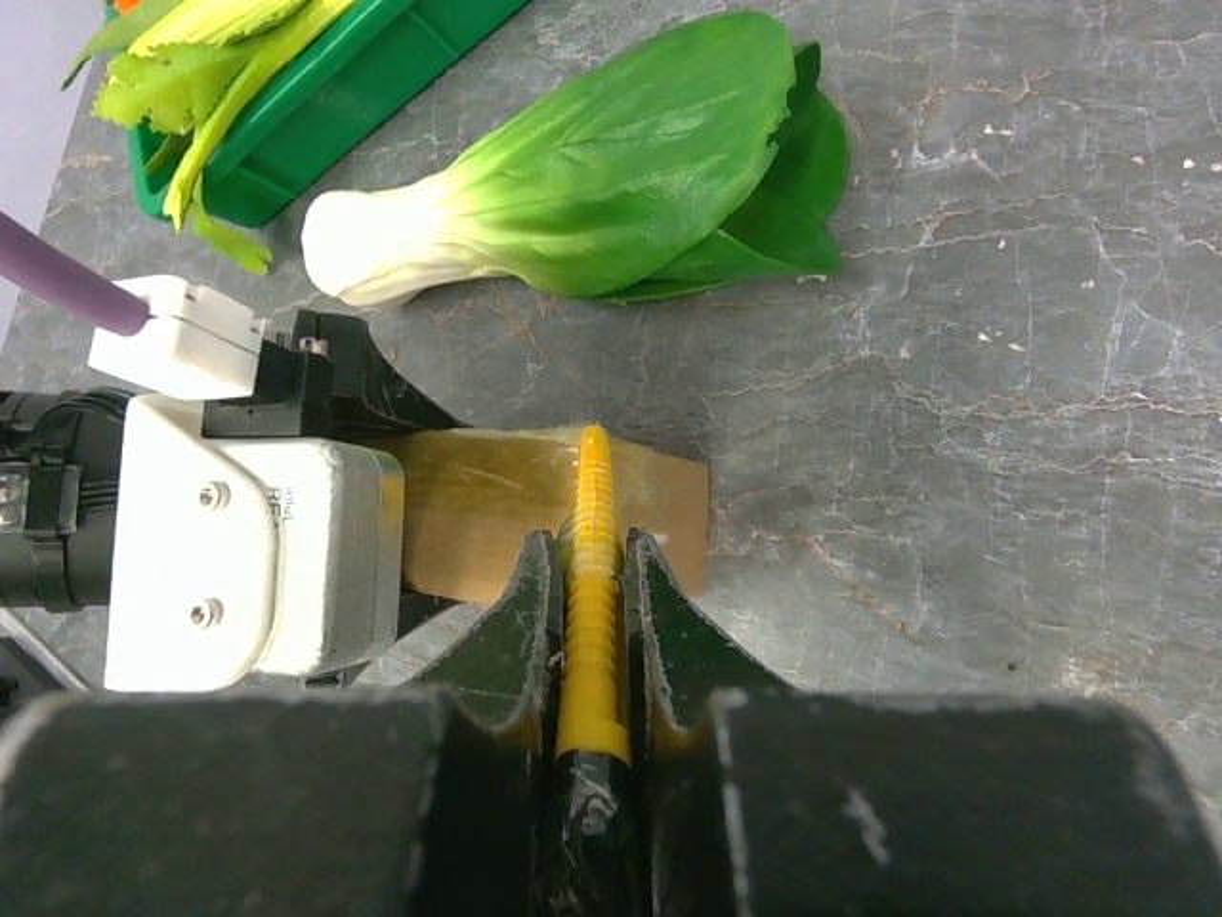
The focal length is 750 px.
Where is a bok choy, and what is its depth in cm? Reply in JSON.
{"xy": [684, 167], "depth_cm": 23.7}
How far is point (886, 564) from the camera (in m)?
0.259
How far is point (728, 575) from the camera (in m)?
0.285
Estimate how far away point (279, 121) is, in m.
0.363
